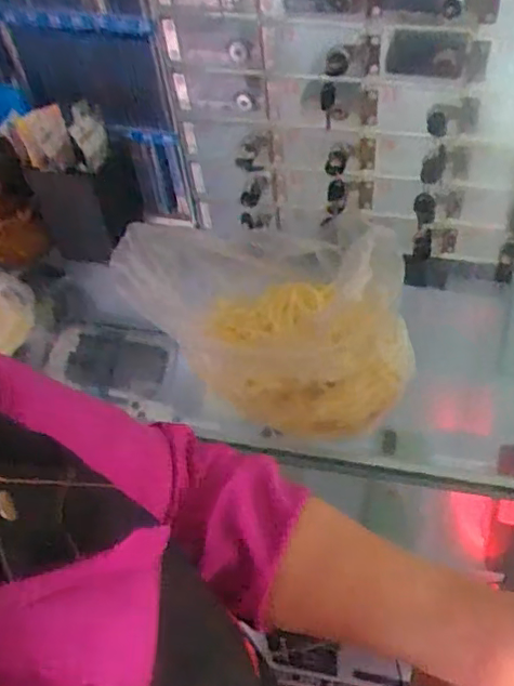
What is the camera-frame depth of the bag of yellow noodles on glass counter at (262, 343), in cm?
60.4
